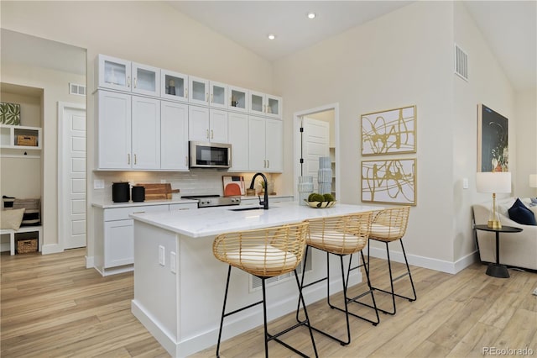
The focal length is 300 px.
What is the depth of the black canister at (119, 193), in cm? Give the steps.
Edge pixels: (120, 182), (120, 202)
Physical size: about 27.0 cm
Apparent size = 202 - 182 = 20 px
Distance from the camera = focal length * physical size / apparent size = 300 * 27.0 / 20 = 405.0 cm
